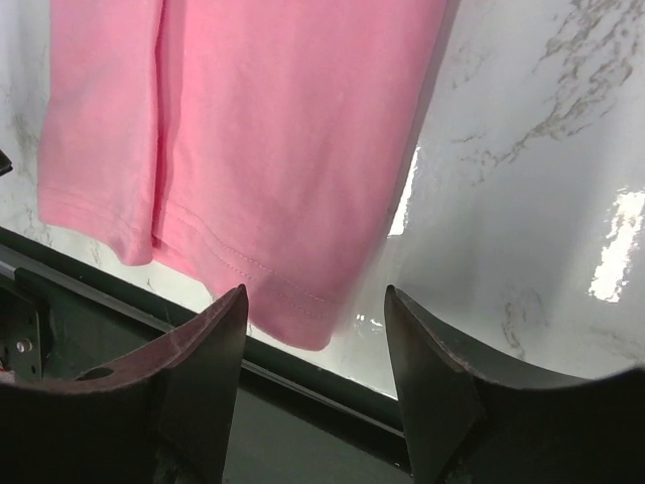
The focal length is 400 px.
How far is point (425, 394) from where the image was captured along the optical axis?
0.309ft

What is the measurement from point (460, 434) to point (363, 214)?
8.8cm

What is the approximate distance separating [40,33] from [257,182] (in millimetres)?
194

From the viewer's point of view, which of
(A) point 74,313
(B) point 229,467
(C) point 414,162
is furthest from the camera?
(A) point 74,313

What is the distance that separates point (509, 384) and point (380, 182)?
0.307ft

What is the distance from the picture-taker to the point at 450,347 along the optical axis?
0.292ft

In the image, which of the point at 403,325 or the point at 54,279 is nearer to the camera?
the point at 403,325

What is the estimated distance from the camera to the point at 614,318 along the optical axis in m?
0.12

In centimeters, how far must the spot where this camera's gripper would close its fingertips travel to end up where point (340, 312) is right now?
1.9

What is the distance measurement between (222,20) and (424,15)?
90 mm

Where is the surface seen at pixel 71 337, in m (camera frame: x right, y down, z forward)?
(-0.176, 0.067, 0.275)

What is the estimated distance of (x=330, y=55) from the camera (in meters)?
0.15

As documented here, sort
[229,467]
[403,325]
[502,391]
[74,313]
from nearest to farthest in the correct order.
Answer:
[502,391] < [403,325] < [229,467] < [74,313]

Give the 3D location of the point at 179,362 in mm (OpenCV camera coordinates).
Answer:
(-29, 25, 81)

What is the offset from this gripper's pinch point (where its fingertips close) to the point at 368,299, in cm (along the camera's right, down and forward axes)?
(2.1, 0.2, 0.9)

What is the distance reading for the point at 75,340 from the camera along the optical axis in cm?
27.3

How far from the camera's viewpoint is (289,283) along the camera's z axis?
16.1 centimetres

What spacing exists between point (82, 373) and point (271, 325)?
18.8 cm

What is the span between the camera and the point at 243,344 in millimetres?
139

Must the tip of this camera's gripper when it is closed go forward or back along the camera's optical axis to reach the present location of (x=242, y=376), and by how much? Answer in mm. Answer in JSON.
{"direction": "forward", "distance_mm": 54}

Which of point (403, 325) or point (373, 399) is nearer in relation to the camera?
point (403, 325)

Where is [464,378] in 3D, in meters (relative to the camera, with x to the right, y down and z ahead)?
(0.026, 0.024, 0.070)

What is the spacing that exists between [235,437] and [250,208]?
0.13m

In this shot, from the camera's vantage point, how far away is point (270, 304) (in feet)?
0.54

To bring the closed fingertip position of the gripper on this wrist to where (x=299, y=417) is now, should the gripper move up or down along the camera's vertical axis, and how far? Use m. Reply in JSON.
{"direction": "down", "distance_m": 0.062}

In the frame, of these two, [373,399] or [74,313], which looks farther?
[74,313]

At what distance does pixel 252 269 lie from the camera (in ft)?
0.54
